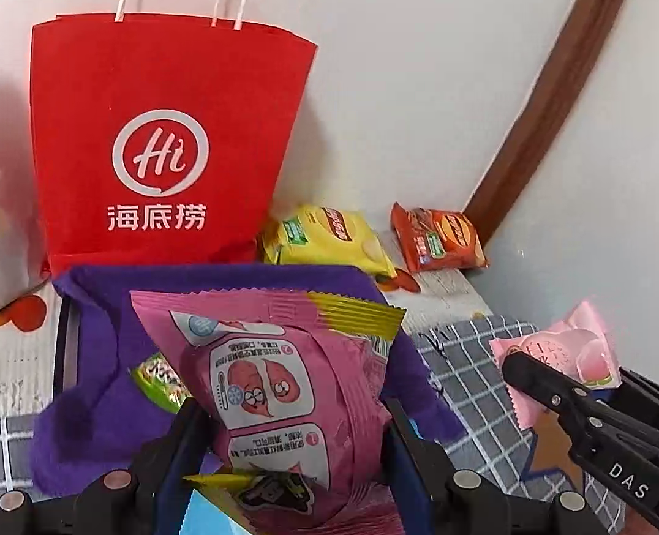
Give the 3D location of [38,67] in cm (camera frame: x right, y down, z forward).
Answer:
(-20.3, -15.7, 18.5)

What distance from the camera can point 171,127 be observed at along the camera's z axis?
27.9 centimetres

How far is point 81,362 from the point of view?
26.7cm

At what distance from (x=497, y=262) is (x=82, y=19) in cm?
74.1

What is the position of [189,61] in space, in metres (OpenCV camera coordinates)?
(-0.102, -0.163, 0.246)

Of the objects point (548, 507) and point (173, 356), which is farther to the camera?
point (173, 356)

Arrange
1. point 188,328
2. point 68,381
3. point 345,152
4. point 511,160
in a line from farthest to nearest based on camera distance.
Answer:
point 511,160 → point 345,152 → point 68,381 → point 188,328

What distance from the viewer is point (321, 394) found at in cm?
8.9

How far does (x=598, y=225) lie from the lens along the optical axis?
1.670 feet

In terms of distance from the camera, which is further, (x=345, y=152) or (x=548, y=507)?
(x=345, y=152)

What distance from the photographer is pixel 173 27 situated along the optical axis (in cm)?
22.1

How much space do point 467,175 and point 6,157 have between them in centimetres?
69.0

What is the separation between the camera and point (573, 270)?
554 mm

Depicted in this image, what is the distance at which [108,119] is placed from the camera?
0.246 m

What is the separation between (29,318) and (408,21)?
0.546 m

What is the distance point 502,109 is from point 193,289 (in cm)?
56.5

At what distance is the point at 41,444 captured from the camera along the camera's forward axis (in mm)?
179

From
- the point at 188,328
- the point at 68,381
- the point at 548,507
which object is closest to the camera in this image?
the point at 548,507

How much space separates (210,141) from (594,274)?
59.6cm

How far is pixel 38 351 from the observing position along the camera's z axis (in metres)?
0.264

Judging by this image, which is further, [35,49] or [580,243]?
[580,243]

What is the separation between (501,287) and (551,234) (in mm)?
154

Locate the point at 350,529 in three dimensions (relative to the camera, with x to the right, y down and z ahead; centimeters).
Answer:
(0.8, 7.8, 9.4)
